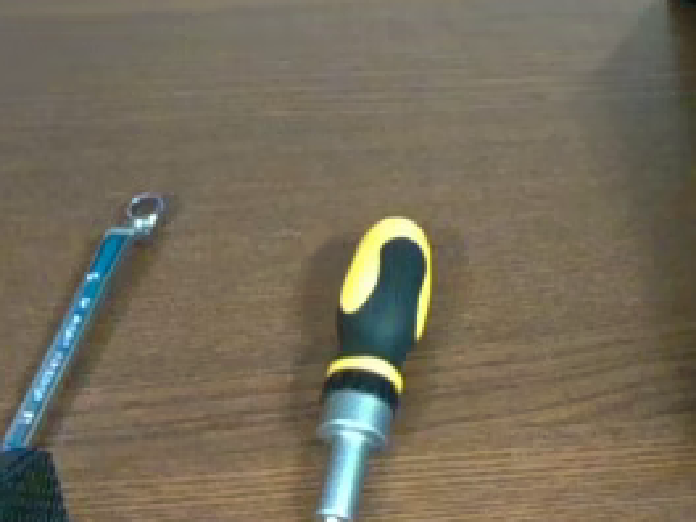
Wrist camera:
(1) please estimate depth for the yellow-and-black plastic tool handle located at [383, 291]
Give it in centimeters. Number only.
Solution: 28.2
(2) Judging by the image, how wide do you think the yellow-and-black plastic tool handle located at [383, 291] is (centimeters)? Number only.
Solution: 2.8
